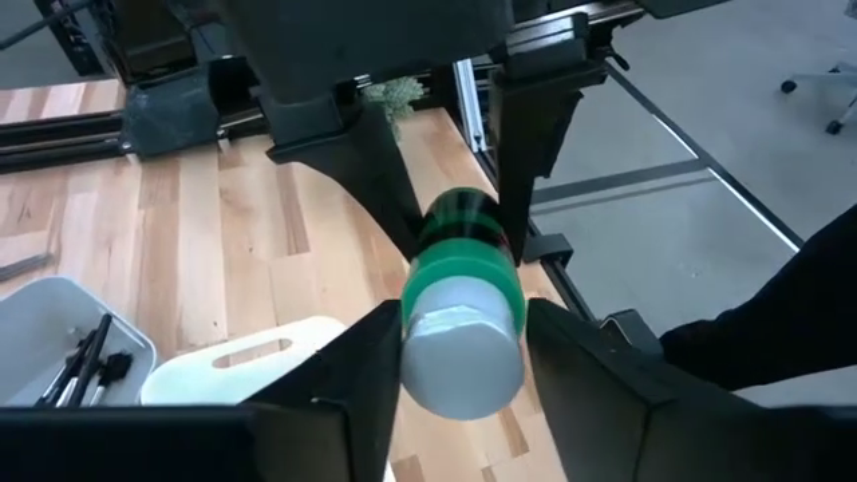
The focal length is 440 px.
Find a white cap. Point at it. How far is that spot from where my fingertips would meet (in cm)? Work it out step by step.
Where the fingertips would meet: pixel (471, 321), depth ≈ 11.0 cm
White cap: pixel (462, 363), depth ≈ 9.3 cm
Forward = object depth - fingertip depth = 9.3 - 11.0 = -1.7 cm
Right of the fingertips ≈ -0.3 cm
Down from the fingertips ≈ 0.6 cm
Straight-line distance = √(forward² + right² + down²) = √((-1.7)² + (-0.3)² + 0.6²) = 1.8 cm
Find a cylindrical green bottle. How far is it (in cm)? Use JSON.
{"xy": [462, 295], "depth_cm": 10.1}
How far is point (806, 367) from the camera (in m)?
0.71
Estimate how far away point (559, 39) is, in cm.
12.4
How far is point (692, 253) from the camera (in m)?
1.58
